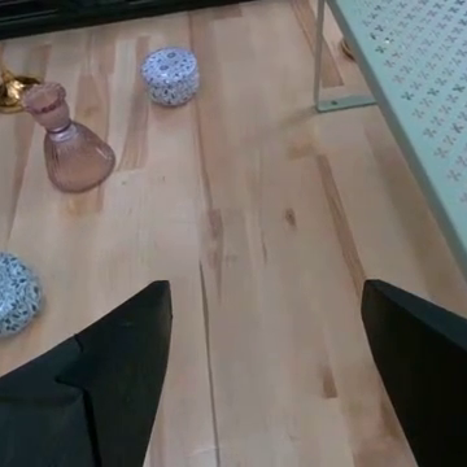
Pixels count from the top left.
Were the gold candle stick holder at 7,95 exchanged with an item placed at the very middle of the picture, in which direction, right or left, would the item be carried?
left
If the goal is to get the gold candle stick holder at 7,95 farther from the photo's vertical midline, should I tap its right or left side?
right
